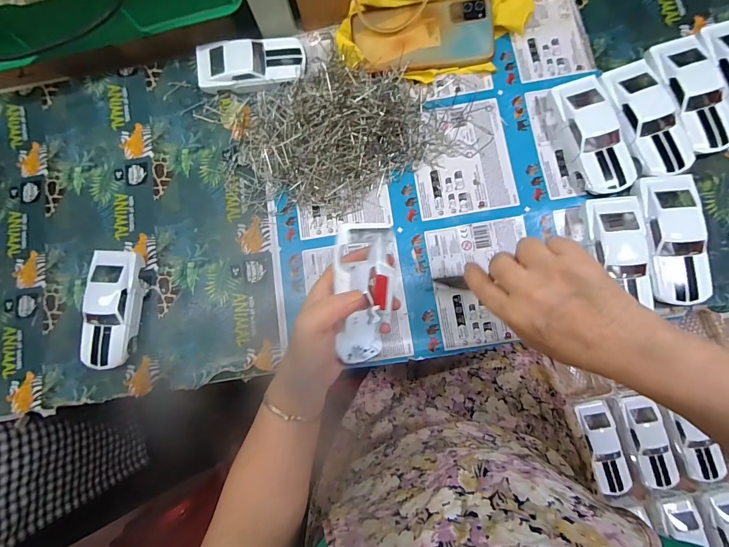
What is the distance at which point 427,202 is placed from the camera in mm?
410

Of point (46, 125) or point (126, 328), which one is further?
point (46, 125)

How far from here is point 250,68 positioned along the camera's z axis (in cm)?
42.2

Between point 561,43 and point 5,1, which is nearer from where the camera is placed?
point 5,1

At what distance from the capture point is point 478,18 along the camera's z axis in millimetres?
417

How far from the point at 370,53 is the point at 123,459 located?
2.408ft

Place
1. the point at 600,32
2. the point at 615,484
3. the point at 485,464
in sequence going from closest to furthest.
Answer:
the point at 485,464 < the point at 600,32 < the point at 615,484

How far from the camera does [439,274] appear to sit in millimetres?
393

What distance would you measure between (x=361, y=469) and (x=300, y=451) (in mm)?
112

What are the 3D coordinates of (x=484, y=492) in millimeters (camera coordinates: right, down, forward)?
(94, 172, 278)

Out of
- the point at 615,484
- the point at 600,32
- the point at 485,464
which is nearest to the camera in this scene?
the point at 485,464

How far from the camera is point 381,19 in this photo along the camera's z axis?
16.77 inches

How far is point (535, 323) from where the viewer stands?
0.869ft

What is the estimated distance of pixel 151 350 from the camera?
0.41m

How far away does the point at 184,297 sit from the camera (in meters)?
0.42

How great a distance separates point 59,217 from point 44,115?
0.14m

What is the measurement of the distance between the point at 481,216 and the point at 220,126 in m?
0.34

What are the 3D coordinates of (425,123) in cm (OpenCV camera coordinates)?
(7.2, -17.7, 42.0)

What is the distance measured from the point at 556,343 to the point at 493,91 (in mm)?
311

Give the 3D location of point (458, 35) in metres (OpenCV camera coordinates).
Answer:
(0.111, -0.280, 0.421)

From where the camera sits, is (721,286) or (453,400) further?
(453,400)

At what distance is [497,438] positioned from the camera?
400 millimetres

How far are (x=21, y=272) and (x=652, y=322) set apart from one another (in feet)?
2.14
